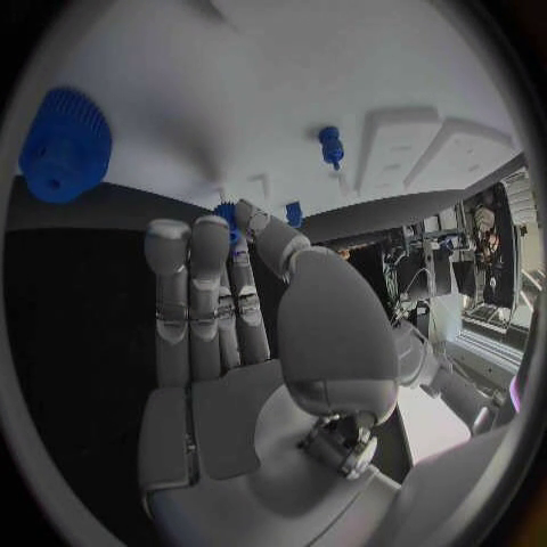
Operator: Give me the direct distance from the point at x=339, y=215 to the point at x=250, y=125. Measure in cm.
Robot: 27.3
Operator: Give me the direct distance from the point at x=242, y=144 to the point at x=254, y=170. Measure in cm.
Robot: 3.0
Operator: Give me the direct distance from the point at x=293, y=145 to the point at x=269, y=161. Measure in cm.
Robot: 2.1
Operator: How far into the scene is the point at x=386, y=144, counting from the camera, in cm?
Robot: 7.3
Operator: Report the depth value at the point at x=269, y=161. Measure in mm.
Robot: 104
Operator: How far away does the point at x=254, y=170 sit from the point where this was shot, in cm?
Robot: 11.3
